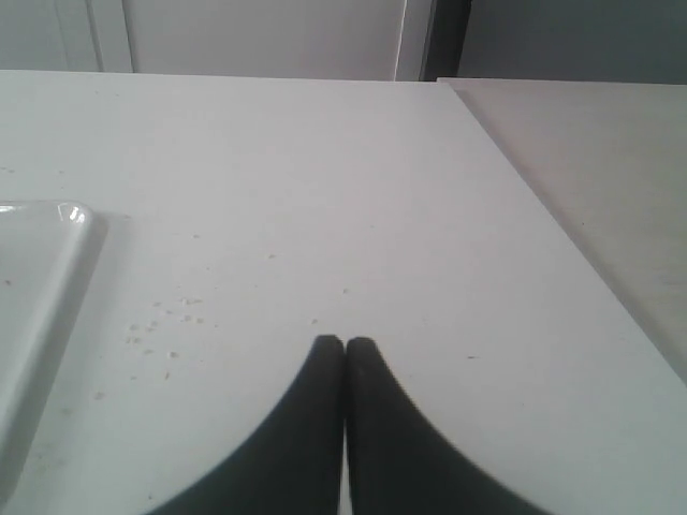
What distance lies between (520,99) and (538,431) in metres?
0.57

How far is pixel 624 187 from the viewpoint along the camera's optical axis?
0.57 m

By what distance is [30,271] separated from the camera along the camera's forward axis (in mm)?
385

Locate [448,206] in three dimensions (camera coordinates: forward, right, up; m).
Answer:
(0.509, 0.102, 0.026)

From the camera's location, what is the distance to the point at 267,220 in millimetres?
471

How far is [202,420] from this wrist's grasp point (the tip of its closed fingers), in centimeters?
20.8

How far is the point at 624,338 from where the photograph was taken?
370 mm

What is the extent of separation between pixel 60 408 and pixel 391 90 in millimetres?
589

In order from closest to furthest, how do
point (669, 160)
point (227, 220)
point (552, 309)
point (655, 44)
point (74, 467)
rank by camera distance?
point (74, 467) < point (552, 309) < point (227, 220) < point (669, 160) < point (655, 44)

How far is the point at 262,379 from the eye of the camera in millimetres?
325

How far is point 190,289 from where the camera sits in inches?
15.28

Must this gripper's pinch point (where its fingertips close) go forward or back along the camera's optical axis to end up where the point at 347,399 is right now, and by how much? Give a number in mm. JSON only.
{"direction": "back", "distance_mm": 26}

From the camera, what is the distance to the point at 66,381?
1.025 ft

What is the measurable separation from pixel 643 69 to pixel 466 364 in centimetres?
78.3

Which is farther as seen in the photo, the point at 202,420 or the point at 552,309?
the point at 552,309

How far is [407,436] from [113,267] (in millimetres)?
373

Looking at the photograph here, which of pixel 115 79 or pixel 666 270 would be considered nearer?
pixel 666 270

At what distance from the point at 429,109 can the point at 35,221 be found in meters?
0.48

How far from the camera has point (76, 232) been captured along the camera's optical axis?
42.9 cm

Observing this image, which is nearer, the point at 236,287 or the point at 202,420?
the point at 202,420

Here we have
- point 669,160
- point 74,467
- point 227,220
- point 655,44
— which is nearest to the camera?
point 74,467

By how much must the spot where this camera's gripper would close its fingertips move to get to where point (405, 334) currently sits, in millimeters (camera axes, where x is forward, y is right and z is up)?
(242, 44, -37)

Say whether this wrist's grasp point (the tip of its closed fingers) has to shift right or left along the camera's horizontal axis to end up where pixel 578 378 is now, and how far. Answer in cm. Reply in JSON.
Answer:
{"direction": "right", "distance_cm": 15.0}

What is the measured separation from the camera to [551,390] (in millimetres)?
330

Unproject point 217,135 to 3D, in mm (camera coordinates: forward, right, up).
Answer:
(599, -141, 110)

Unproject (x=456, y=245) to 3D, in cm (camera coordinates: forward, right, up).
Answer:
(45.7, 9.9, -1.0)

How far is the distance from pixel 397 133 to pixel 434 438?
582 mm
